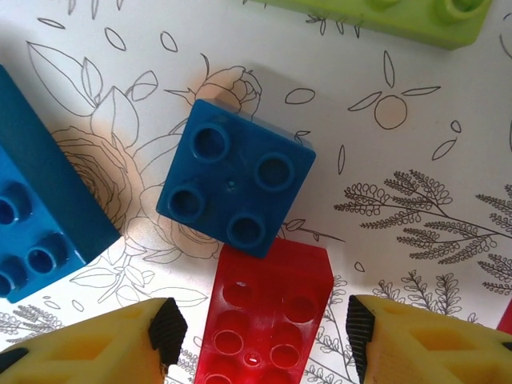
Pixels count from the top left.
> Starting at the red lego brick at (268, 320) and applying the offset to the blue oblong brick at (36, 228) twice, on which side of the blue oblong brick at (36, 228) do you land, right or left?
Left
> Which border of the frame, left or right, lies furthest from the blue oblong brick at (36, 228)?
Right
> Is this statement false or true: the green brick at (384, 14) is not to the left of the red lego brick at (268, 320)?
True
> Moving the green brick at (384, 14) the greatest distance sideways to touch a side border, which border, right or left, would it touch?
Left
